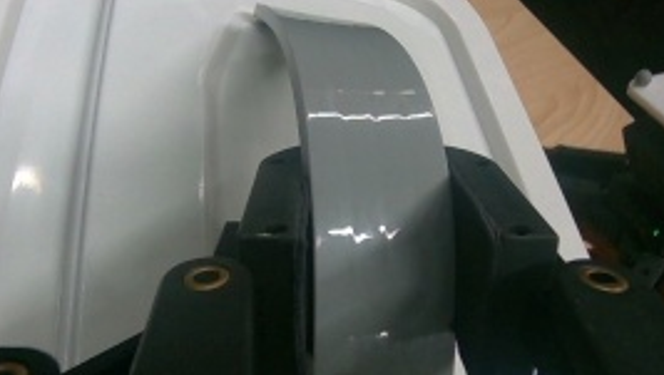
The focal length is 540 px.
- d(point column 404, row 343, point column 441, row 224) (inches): 0.8
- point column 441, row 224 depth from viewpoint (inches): 3.7
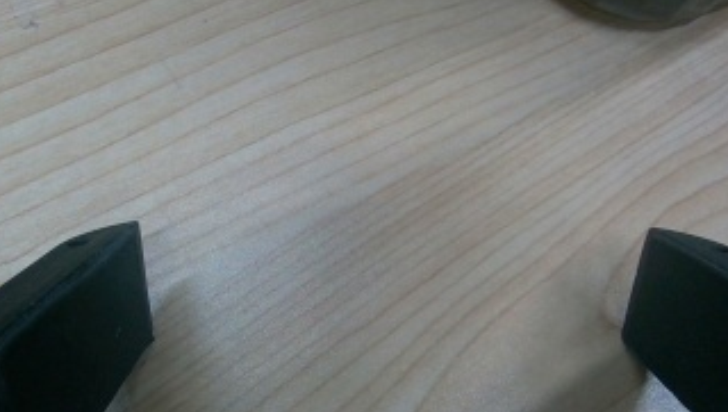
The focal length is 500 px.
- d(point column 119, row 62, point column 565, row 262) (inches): 4.7
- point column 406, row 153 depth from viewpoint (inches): 4.6
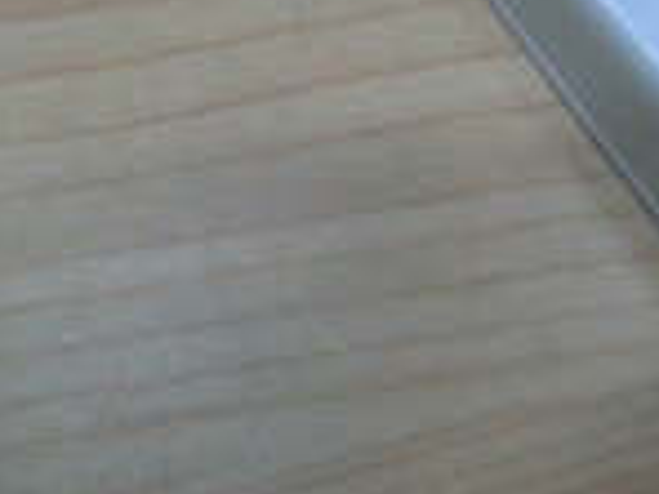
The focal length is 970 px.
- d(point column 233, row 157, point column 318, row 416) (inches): 1.3
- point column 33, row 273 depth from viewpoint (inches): 4.2
